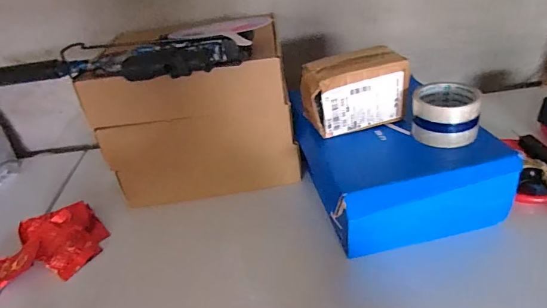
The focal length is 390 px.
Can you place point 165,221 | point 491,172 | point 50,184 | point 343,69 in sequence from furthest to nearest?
point 50,184 > point 165,221 > point 343,69 > point 491,172

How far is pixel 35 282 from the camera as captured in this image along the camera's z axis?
1.921ft

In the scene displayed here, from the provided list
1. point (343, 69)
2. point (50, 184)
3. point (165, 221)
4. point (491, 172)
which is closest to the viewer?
point (491, 172)

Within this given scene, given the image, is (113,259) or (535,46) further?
(535,46)

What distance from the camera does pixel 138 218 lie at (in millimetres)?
674

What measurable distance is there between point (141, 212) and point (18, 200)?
283 mm

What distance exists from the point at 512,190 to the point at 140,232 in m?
0.558

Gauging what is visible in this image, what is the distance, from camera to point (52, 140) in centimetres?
95.4

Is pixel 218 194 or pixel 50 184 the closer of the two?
pixel 218 194

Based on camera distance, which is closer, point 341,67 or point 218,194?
point 341,67

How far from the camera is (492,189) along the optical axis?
518mm

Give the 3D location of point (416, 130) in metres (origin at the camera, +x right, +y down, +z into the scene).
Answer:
(0.211, -0.035, 0.573)

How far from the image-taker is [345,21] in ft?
2.722

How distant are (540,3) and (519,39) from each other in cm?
7.8

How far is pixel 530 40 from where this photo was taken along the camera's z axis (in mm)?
870

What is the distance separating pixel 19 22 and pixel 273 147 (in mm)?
654

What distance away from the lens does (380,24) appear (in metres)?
0.834

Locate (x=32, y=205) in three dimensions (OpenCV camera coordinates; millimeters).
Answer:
(-468, 99, 755)

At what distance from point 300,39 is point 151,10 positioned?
317 millimetres

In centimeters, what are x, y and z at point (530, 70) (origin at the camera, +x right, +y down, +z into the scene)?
(59.9, -19.5, 90.6)

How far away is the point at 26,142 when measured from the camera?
954 millimetres

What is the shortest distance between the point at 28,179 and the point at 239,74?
1.811 feet

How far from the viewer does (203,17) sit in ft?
2.747
